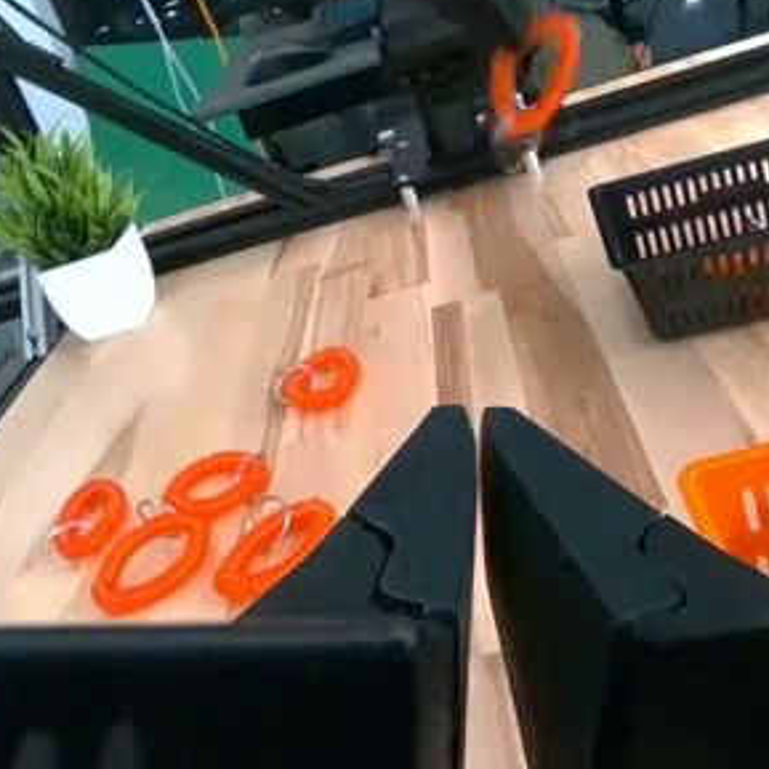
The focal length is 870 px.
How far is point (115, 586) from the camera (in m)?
0.387
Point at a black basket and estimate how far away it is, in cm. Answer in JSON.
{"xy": [727, 246], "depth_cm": 40.1}
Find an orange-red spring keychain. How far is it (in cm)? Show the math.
Position in the image: (320, 381)
Edge pixels: (296, 406), (351, 351)
Apparent size = √((351 − 296)² + (406 − 351)²) = 78 px
Actual size ≈ 4.7 cm
Depth = focal length × actual size / apparent size = 870 × 4.7 / 78 = 52.4 cm
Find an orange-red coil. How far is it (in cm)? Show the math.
Position in the image: (118, 597)
Edge pixels: (90, 592), (209, 533)
Apparent size = √((209 − 90)² + (592 − 533)²) = 133 px
Actual size ≈ 5.8 cm
Depth = focal length × actual size / apparent size = 870 × 5.8 / 133 = 37.9 cm
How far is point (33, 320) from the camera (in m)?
0.700
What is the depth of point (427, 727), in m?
0.036
